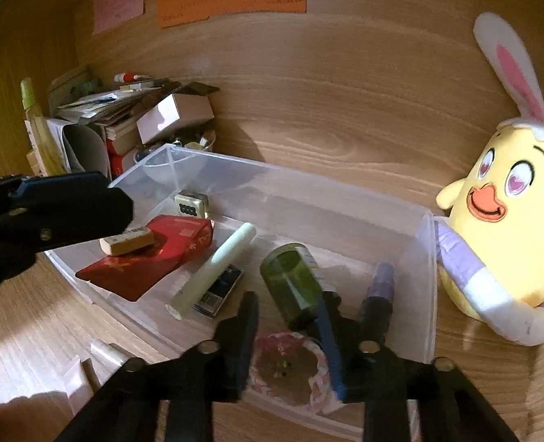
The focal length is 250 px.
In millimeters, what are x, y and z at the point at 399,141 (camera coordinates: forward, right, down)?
(236, 135, -89)

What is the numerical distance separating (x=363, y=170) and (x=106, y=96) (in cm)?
32.3

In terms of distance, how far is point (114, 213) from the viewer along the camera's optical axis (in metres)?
0.080

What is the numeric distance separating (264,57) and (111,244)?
0.239m

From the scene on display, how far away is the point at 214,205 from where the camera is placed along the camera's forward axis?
0.854 ft

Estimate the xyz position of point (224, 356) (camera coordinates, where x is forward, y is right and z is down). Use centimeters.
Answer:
(7.2, -1.6, 4.4)

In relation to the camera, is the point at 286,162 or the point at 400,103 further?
the point at 286,162

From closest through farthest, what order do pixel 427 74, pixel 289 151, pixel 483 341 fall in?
pixel 483 341
pixel 427 74
pixel 289 151

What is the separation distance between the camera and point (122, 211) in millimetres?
83

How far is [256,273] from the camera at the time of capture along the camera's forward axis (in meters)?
0.211

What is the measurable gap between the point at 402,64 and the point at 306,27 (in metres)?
0.103

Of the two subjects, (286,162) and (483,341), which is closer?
(483,341)

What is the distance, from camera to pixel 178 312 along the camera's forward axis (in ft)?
0.490

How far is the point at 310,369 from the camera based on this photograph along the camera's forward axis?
0.135 meters

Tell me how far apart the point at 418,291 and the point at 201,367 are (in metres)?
0.132

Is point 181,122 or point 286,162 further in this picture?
point 286,162

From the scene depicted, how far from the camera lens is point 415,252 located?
16.6 cm

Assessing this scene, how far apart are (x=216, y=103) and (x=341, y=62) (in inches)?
6.50

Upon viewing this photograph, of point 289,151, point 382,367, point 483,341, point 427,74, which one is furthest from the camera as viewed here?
point 289,151

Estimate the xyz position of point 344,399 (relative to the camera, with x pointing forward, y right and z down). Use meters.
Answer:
(0.059, 0.021, 0.054)

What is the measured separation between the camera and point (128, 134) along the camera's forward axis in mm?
273

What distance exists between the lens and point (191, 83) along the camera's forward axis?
248 mm

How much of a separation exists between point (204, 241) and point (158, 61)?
0.923 feet
